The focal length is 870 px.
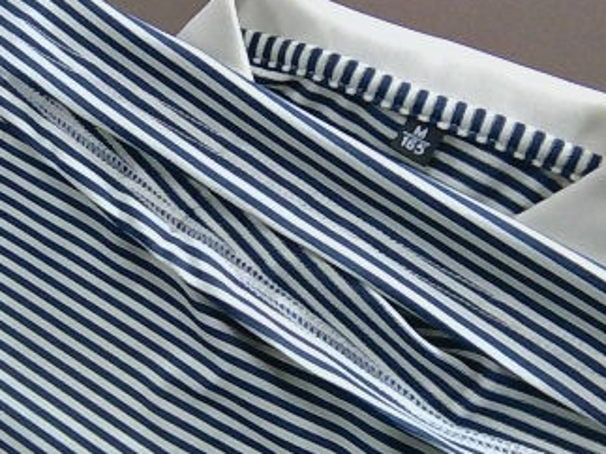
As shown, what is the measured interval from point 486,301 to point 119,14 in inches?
6.20

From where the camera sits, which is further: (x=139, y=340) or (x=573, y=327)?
(x=139, y=340)

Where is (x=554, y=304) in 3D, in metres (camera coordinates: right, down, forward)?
(0.072, 0.023, 0.260)

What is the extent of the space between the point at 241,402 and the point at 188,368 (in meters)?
0.02

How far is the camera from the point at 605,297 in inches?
10.16

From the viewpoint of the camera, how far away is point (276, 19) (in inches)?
12.16

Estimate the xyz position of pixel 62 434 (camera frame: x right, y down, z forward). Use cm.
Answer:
(-8.1, 7.0, 28.3)

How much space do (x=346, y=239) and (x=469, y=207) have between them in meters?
0.04

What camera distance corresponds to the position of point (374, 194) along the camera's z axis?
27.5 cm

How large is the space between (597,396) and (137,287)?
0.14 meters

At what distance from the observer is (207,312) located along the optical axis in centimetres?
27.9

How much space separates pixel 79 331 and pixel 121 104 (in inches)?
3.10

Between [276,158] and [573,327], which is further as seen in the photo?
[276,158]

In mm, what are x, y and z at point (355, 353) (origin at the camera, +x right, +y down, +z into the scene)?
(16, 39, 267)

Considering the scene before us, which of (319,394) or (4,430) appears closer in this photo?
(319,394)

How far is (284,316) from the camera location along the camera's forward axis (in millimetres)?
272

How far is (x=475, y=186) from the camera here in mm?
290

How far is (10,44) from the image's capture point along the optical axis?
303 millimetres

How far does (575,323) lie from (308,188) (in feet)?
0.29

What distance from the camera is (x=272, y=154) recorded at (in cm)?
28.4

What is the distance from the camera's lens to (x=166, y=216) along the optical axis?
0.29 meters
